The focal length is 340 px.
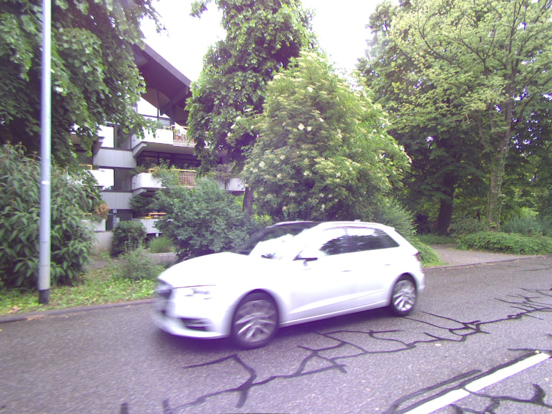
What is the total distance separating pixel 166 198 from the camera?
911cm

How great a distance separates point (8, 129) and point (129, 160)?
43.2 ft

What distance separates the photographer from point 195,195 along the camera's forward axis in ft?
30.4

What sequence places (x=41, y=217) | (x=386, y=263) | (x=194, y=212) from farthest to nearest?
(x=194, y=212) > (x=41, y=217) > (x=386, y=263)

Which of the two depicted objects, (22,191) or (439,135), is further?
(439,135)

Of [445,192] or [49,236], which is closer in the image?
[49,236]

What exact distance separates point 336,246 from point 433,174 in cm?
1781

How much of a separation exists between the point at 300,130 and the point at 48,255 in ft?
20.6

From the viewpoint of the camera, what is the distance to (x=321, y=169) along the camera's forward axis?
26.1ft

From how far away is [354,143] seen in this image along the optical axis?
867cm

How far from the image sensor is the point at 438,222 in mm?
23385

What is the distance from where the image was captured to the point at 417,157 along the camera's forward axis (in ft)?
79.4

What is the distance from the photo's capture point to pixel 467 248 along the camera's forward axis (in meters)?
16.3

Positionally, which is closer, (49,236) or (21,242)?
(21,242)

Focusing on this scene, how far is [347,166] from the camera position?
810 cm

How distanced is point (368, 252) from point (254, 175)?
484 centimetres

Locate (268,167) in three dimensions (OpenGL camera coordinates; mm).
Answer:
(-198, 950, -8550)

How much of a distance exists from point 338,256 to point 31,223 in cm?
554

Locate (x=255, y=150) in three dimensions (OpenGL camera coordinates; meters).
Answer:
(-0.59, 1.50, -9.48)

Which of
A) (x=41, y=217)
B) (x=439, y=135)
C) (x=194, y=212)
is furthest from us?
(x=439, y=135)

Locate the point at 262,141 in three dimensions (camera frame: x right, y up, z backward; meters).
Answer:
(-0.41, 1.93, -10.35)

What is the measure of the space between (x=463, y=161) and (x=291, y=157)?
14.1 metres

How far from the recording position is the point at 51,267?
6359 millimetres
